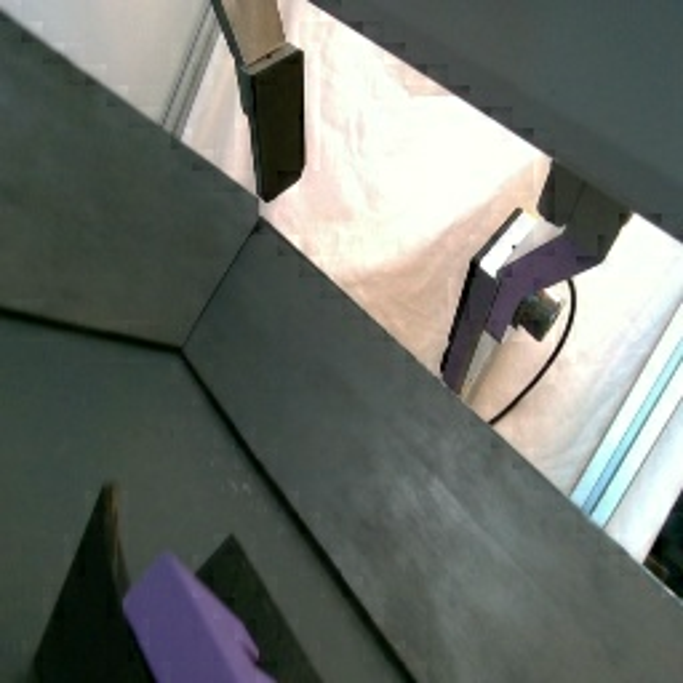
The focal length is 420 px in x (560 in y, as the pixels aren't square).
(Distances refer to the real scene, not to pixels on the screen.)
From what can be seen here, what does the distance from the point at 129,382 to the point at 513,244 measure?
384 millimetres

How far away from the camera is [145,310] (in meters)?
0.47

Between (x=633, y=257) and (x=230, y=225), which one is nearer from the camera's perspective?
(x=633, y=257)

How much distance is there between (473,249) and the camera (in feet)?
1.82

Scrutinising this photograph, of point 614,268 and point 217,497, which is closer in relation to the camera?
point 217,497

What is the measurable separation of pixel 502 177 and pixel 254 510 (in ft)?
1.44

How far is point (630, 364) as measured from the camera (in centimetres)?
46.5

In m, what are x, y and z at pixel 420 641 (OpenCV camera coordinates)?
(0.069, 0.179, 0.332)

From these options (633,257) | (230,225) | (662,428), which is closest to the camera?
(662,428)

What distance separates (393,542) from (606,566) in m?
0.19

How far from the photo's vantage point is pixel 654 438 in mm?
415

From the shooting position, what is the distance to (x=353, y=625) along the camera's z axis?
338mm

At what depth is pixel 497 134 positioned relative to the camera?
567mm

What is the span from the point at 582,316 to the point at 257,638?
0.46 metres

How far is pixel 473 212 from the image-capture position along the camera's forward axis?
555 mm

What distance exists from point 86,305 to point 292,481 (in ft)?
0.79

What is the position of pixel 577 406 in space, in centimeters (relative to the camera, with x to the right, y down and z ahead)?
(28.8, 5.5, 48.8)

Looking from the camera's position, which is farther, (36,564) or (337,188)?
(337,188)

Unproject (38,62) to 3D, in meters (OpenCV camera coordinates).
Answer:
(-0.280, -0.201, 0.393)

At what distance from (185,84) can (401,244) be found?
2.001 ft

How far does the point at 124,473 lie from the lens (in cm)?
30.8

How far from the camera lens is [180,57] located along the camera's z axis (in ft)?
3.00

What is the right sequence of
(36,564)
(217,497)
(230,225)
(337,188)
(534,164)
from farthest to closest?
(337,188)
(230,225)
(534,164)
(217,497)
(36,564)
